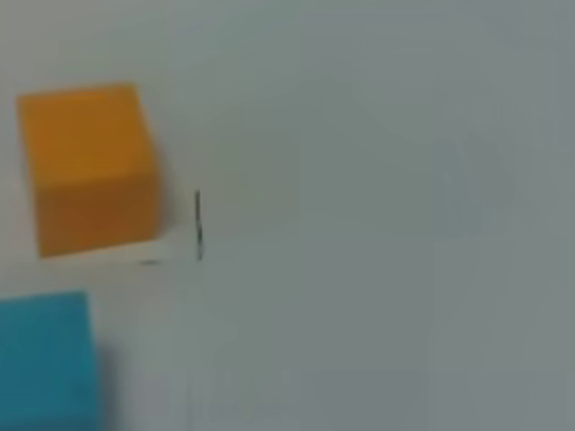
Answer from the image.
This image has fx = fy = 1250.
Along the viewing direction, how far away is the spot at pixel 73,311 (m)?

0.376

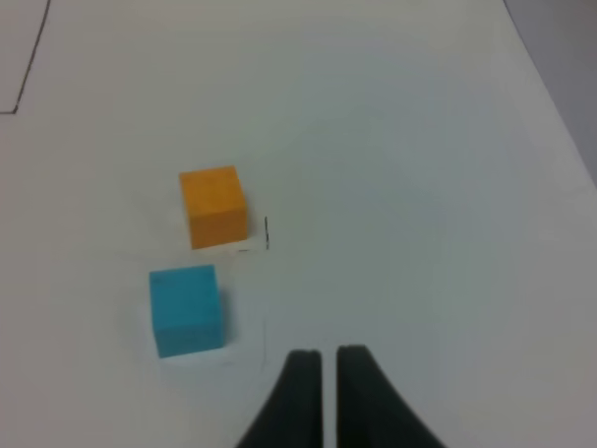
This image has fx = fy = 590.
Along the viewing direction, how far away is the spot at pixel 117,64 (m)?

0.557

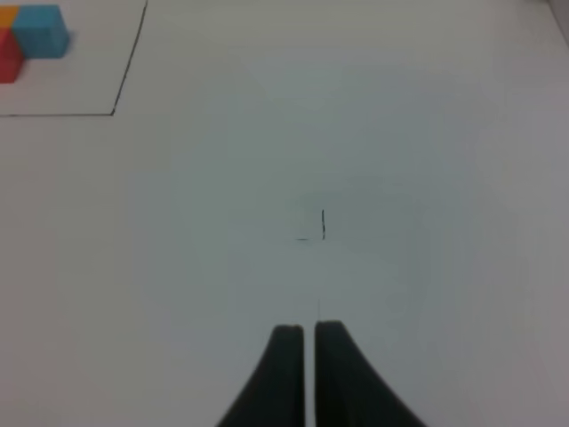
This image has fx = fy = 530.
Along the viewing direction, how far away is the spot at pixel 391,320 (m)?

0.383

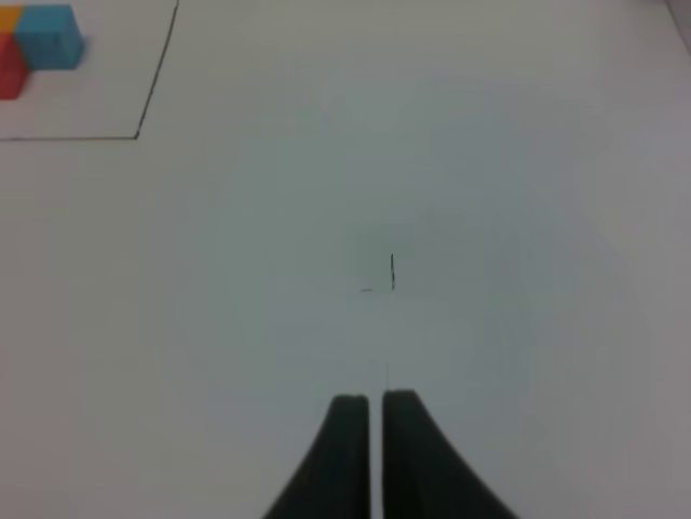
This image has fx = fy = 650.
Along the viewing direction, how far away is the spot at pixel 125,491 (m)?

0.351

